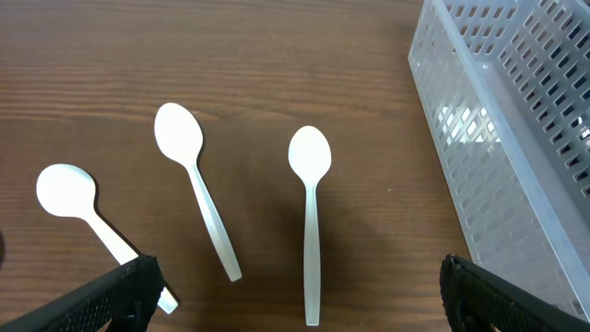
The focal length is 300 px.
Q1. To push the white utensil at (179, 134) off the nearer of the photo's left and right edges, which side of it do I poke, right or left?
A1. right

Q2. Which word wrongly describes where the white utensil at (179, 134) is relative to the white spoon at (66, 188), left or right?
A2. left

Q3. Which side of the frame, left or right, is free of the white spoon at (66, 188)?
A3. right

Q4. Which half of the photo could you skip when looking for the part of the white basket at (499, 58), left or right?
A4. left

